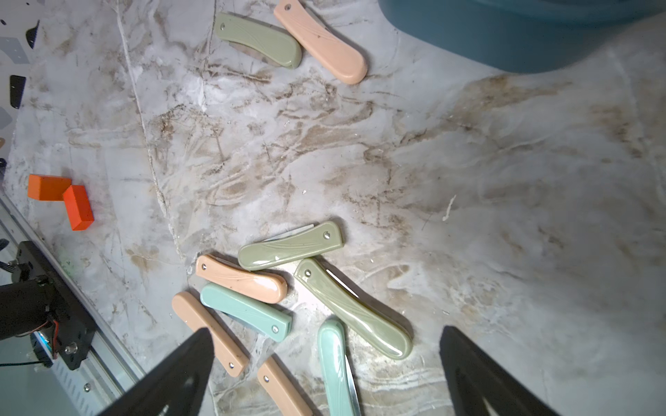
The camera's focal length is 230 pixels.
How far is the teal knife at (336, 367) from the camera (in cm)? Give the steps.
True size ≈ 2.3 cm
Edges: (321, 371), (350, 365)
Apparent size = sqrt((350 - 321)^2 + (371 - 365)^2) = 30 px
Depth = focal length * true size / apparent size = 230 * 2.3 / 30 = 17.6 cm
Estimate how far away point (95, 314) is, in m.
0.300
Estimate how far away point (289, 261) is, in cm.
19.2
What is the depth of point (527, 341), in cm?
14.4
